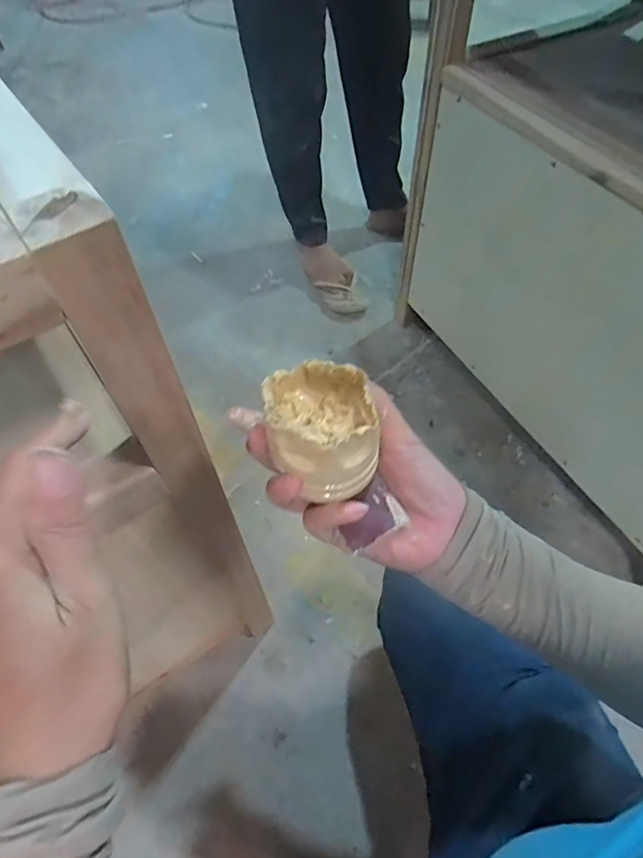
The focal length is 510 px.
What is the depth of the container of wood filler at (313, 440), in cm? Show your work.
Endpoints: (318, 359), (318, 504)
True span ≈ 7.8 cm
Span in pixels = 504 − 359 = 145 px
Distance = focal length × true span ÷ span in pixels = 510 × 7.8 ÷ 145 = 27.4 cm
